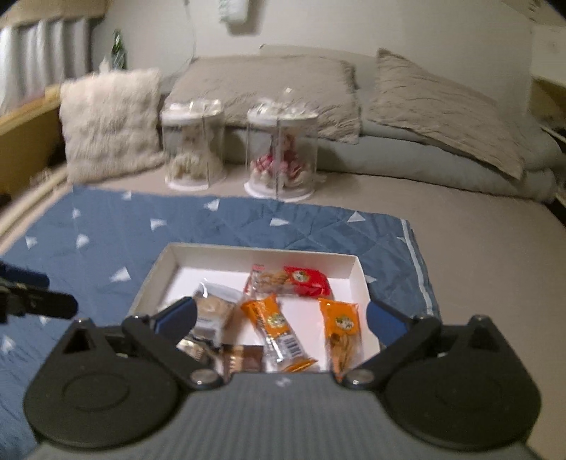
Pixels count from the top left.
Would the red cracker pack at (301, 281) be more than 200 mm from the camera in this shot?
yes
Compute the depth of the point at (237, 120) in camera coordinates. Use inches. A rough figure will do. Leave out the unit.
32
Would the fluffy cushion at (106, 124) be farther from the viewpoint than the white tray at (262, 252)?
yes
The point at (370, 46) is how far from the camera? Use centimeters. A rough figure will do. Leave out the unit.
87
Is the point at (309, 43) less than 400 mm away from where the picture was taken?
no
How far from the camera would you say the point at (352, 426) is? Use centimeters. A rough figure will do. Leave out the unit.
4
